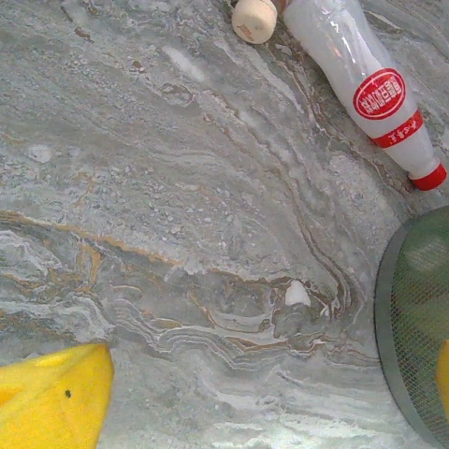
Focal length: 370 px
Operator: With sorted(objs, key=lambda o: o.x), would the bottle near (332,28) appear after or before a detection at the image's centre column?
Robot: after
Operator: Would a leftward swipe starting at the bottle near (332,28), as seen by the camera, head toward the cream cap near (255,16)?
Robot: yes
